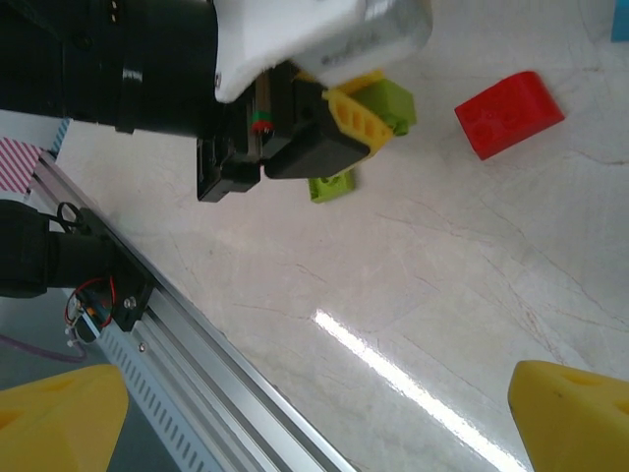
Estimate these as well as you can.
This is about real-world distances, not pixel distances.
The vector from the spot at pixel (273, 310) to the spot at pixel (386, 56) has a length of 9 inches.
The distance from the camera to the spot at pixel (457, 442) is 9 inches.
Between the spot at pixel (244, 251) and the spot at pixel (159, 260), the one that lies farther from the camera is the spot at pixel (159, 260).
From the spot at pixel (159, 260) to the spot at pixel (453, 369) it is 12 inches.
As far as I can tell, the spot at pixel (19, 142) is 24 inches from the camera.
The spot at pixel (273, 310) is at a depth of 12 inches.
